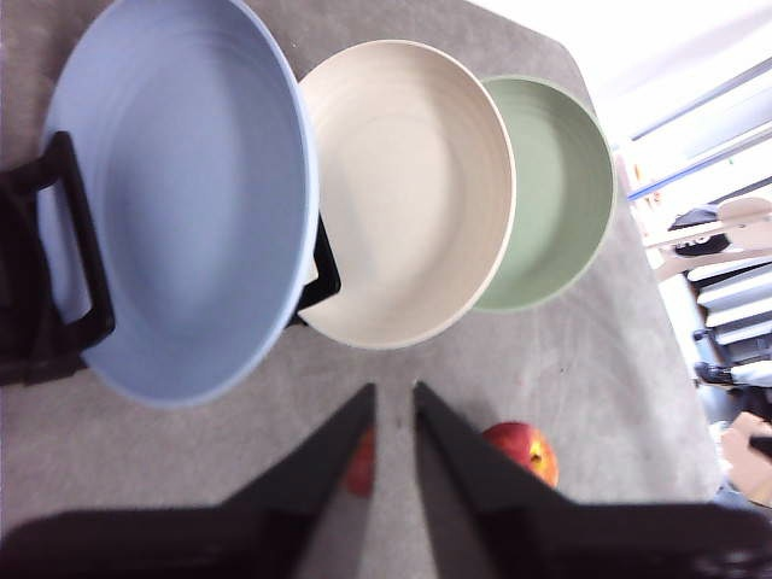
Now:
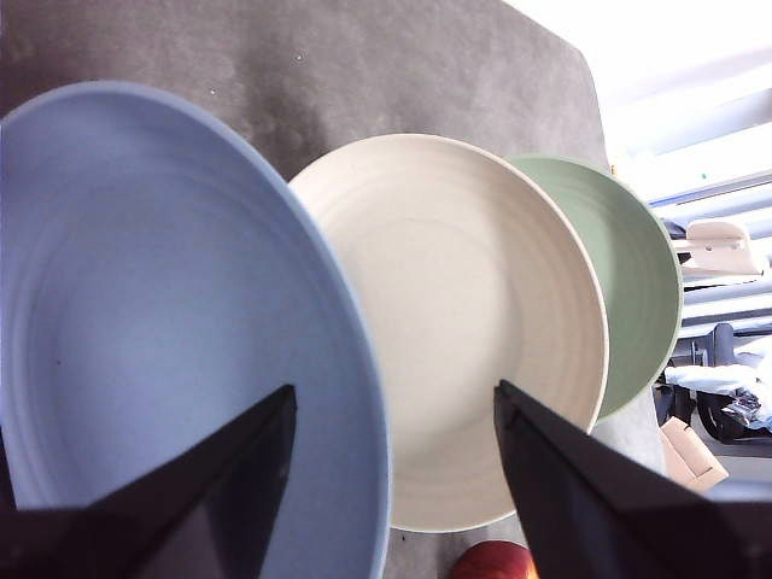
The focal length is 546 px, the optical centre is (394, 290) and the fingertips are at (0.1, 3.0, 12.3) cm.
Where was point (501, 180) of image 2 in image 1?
[439, 69]
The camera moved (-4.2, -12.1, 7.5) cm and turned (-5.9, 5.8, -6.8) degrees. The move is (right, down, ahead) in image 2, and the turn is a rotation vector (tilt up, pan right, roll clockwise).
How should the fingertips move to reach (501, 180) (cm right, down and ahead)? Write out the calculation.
Same point in image 1: (439, 69)
Lens distortion: small
Without the rotation = (439, 69) rotated by (5.9, -5.8, 6.8) degrees = (415, 6)
Shift in y = 6 - 180 = -174 px
Pixels from centre = 6 - 290 = -284 px
Depth = (focal length · move down - pixels from centre · move ahead) / shift = (546 · (-12.1) - (-284) · 7.5) / (-174) = (-6606.6 - (-2130)) / (-174) = -4476.6 / (-174) = 25.7 cm
Right of the camera = (x - centre x) · depth / focal length = (501 - 394) · 25.7 / 546 = 5.0 cm
Down from the camera = (y - centre y) · depth / focal length = (180 - 290) · 25.7 / 546 = -5.2 cm
Offset = (right, down, depth) - fingertips = (5.0, -5.2, 25.7) - (0.1, 3.0, 12.3) = (4.9, -8.2, 13.4) cm
Between the fingers? no
